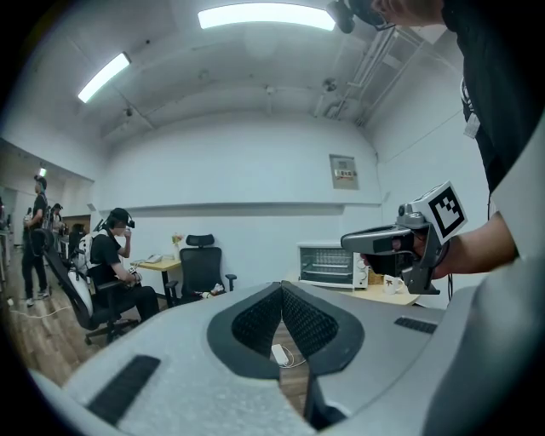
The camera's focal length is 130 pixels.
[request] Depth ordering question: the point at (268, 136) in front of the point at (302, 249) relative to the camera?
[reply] no
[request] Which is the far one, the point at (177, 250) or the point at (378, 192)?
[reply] point at (378, 192)
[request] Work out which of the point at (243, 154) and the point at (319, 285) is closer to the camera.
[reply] point at (319, 285)
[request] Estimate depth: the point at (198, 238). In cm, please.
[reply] 152
